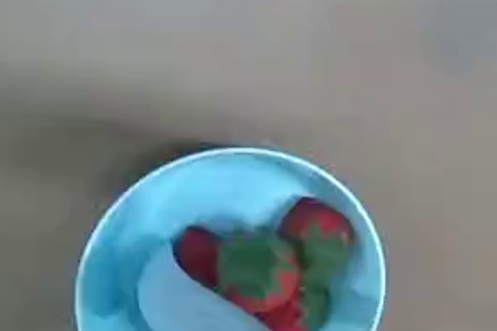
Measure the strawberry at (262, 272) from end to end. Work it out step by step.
True size ≈ 3.2 cm
Edge pixels: (217, 272), (299, 272)
Size in pixels = 299 - 217 = 82 px
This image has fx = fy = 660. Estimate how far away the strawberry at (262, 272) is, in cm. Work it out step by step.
Distance from the camera = focal length * true size / size in pixels = 660 * 3.2 / 82 = 25.8 cm
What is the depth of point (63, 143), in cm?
26.9
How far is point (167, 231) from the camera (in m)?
0.277
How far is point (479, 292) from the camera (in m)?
0.336
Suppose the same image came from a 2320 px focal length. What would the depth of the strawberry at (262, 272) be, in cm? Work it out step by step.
Distance from the camera = focal length * true size / size in pixels = 2320 * 3.2 / 82 = 90.5 cm
